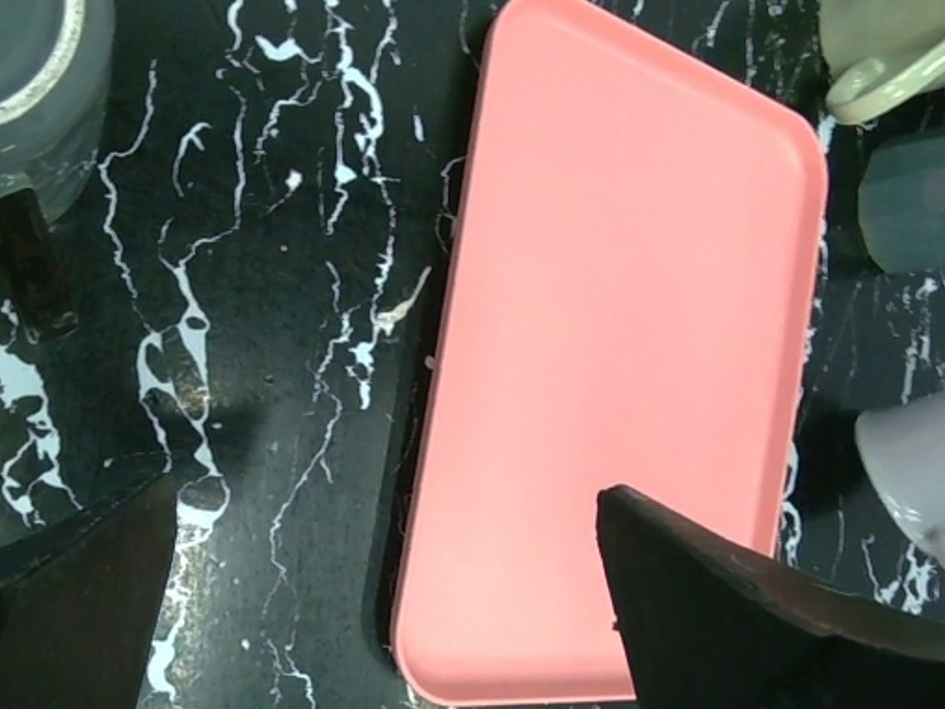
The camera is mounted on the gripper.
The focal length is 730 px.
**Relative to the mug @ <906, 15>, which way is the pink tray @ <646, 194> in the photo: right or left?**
left

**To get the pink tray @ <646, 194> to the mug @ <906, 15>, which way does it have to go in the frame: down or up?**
up

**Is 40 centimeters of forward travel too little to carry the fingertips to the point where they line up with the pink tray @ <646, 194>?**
No.

